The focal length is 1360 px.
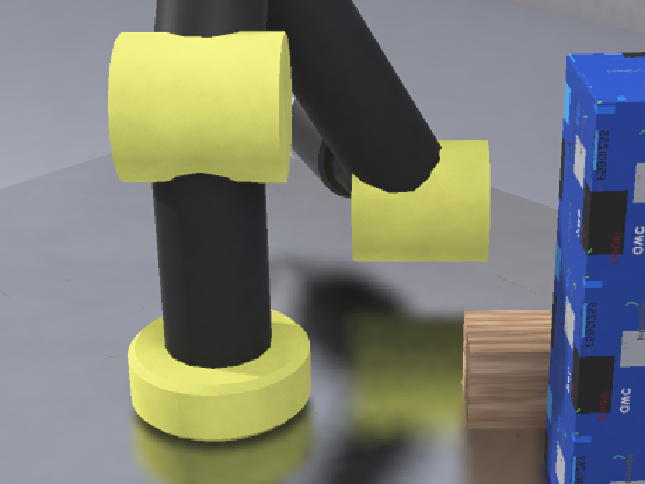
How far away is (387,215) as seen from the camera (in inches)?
32.51

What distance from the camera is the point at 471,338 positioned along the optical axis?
0.729 meters

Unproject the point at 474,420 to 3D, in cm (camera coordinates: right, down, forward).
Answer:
(8.2, 9.6, 73.3)

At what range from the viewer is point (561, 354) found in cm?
65.0

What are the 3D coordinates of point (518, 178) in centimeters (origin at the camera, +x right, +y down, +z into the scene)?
(42.1, -13.6, 292.9)

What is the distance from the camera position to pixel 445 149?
2.750 feet

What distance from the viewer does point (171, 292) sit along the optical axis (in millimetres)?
722

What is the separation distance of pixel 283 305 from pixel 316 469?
0.608ft

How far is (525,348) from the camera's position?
718 mm

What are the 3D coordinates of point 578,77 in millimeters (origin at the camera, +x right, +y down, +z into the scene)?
(111, -71, 592)

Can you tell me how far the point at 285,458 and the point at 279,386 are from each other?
39 millimetres

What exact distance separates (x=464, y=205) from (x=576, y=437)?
0.752 ft

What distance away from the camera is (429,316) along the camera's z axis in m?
0.853

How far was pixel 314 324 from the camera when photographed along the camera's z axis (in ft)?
2.777

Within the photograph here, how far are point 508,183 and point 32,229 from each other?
6.622 ft

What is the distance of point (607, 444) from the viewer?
2.053ft
